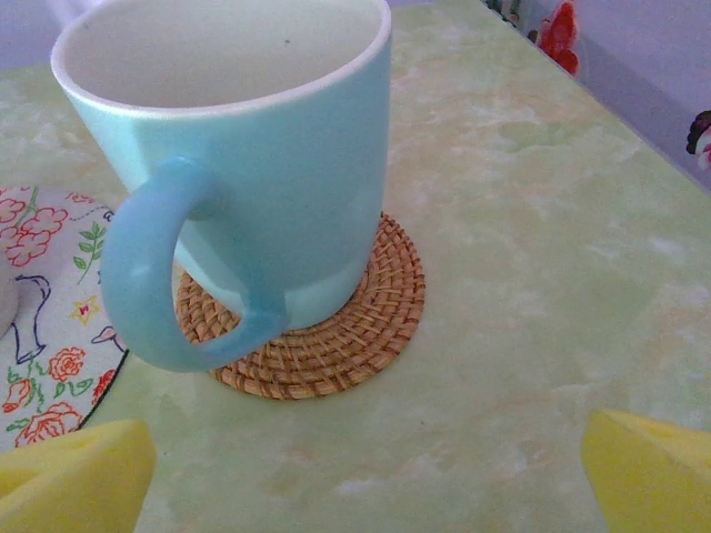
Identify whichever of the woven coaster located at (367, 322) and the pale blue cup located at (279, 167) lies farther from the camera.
woven coaster

